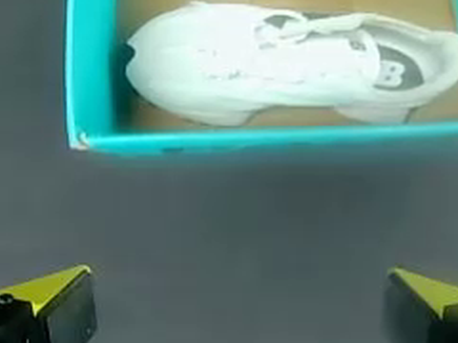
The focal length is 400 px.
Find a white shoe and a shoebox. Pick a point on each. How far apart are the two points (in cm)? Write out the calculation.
White shoe: at (296, 58), depth ~ 29.9 cm
Shoebox: at (306, 136), depth ~ 23.2 cm
Gap in the image plane ~ 5.8 cm
Depth gap = 29.9 - 23.2 = 6.7 cm
Distance = sqrt(gap in the image plane**2 + depth gap**2) = sqrt(5.8**2 + 6.7**2) = 8.9 cm
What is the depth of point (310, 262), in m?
0.39
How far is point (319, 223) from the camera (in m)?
0.39
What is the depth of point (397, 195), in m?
0.41
